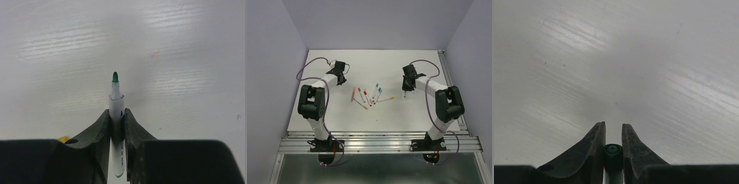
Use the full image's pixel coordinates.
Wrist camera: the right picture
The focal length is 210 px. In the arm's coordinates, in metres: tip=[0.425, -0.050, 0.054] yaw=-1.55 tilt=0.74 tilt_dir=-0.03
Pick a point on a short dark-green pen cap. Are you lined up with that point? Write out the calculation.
Short dark-green pen cap: pixel (613, 166)
Where the gripper would land if it went straight down: (613, 115)
Gap right in the image ≈ 0.000 m
Gap up in the image ≈ -0.016 m
Image right, in the arm's axes = (cos(yaw), sin(yaw)) = (cos(-1.55), sin(-1.55)) = (0.021, -1.000)
Image up, in the arm's axes = (-sin(yaw), cos(yaw)) = (1.000, 0.021)
Move = gap right × image right + gap up × image up = 0.000 × (0.021, -1.000) + (-0.016) × (1.000, 0.021) = (-0.016, 0.000) m
Goal = tip + move = (0.425, -0.050) + (-0.016, 0.000) = (0.409, -0.050) m
Distance to move = √((-0.016)² + 0.000²) = 0.016 m
Lined up (within 0.02 m)? 0.016 < 0.02, so yes
